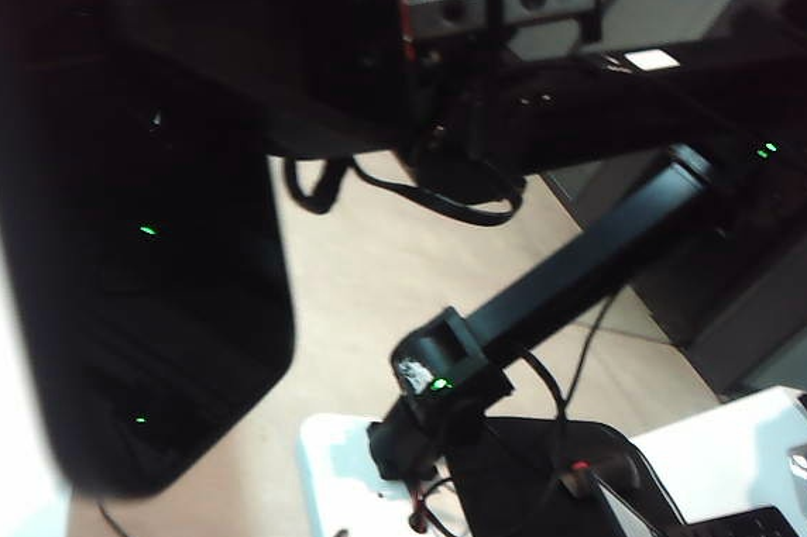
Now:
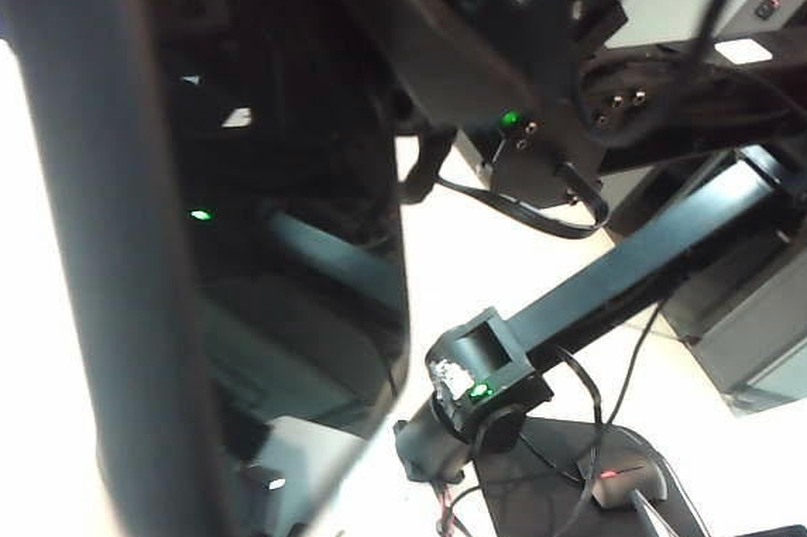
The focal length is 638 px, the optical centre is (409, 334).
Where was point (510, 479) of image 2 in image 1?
[482, 475]
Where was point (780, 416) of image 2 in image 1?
[749, 405]
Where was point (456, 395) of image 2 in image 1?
[418, 390]
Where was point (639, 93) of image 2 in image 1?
[546, 97]
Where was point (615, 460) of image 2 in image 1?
[588, 452]
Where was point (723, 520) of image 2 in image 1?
[696, 506]
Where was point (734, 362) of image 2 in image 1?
[726, 363]
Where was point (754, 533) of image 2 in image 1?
[726, 516]
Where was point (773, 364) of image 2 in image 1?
[765, 362]
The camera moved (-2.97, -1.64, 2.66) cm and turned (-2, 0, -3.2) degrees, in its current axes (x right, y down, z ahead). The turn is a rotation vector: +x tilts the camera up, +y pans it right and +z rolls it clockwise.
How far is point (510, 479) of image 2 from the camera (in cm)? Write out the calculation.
In image 1: (482, 475)
Lens distortion: small
With the camera's turn undone = (482, 475) rotated by (2, 0, 3.2) degrees = (474, 456)
Shift in x = 474 − 510 = -36 px
Pixels from centre = 474 − 409 = 65 px
Depth = (focal length × move right − pixels from centre × move ahead) ÷ shift = (638 × (-2.97) − 65 × 2.66) ÷ (-36) = (-1894.86 − 172.9) ÷ (-36) = -2067.76 ÷ (-36) = 57.4 cm
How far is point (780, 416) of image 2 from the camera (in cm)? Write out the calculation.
In image 1: (749, 405)
Lens distortion: small
With the camera's turn undone = (749, 405) rotated by (2, 0, 3.2) degrees = (744, 401)
Shift in x = 744 − 780 = -36 px
Pixels from centre = 744 − 409 = 335 px
Depth = (focal length × move right − pixels from centre × move ahead) ÷ shift = (638 × (-2.97) − 335 × 2.66) ÷ (-36) = (-1894.86 − 891.1) ÷ (-36) = -2785.96 ÷ (-36) = 77.4 cm
